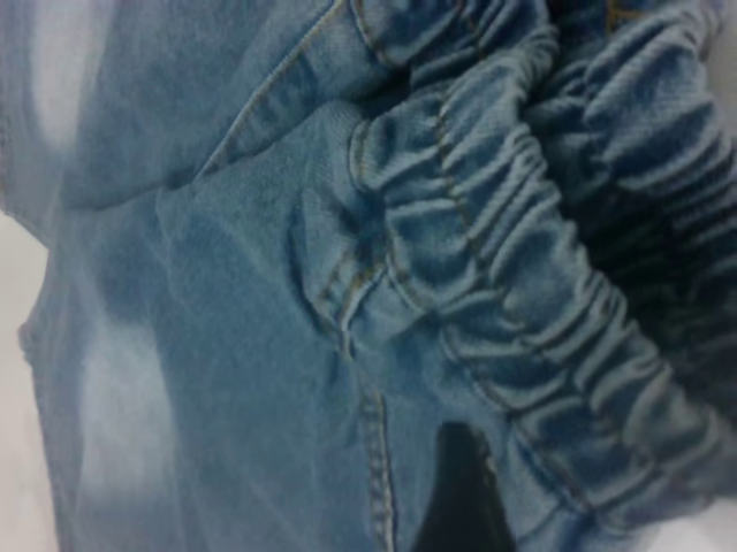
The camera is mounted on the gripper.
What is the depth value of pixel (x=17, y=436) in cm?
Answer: 63.7 centimetres from the camera.
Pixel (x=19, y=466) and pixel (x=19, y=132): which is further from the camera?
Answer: That's pixel (x=19, y=466).
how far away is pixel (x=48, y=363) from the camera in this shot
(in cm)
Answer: About 53.4 centimetres.
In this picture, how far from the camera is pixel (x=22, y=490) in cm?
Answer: Pixel (x=22, y=490) sits about 64.8 centimetres away.
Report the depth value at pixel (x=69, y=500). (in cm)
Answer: That's 53.4 centimetres.
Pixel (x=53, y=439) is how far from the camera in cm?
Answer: I'd estimate 55.0 centimetres.
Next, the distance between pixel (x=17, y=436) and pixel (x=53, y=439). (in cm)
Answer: Approximately 11.3 centimetres.
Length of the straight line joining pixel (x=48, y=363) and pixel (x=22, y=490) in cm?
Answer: Roughly 18.8 centimetres.
